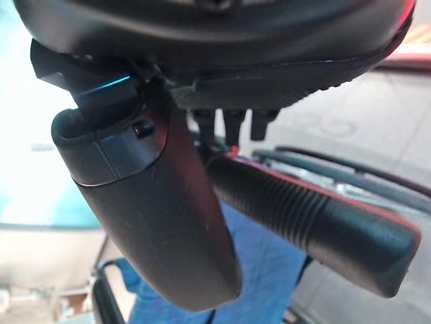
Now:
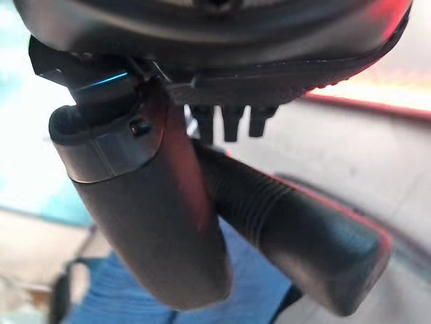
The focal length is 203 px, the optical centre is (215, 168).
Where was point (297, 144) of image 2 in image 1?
[293, 111]
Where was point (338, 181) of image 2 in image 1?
[339, 143]
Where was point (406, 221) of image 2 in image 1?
[409, 170]
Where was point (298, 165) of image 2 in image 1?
[297, 133]
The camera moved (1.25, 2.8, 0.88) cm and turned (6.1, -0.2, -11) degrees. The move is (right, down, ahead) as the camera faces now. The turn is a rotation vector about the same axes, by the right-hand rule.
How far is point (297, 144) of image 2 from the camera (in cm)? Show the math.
In image 1: (293, 111)
Lens distortion: small
Without the rotation = (293, 111) rotated by (-6.1, 0.2, 11) degrees = (299, 149)
Parallax in y = 149 - 144 = 5 px, too small to triangulate
Estimated depth ≈ 95.1 cm
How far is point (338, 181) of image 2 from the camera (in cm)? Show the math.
In image 1: (339, 143)
Lens distortion: small
Without the rotation = (339, 143) rotated by (-6.1, 0.2, 11) degrees = (340, 189)
Parallax in y = 189 - 181 = 8 px, too small to triangulate
Estimated depth ≈ 76.0 cm
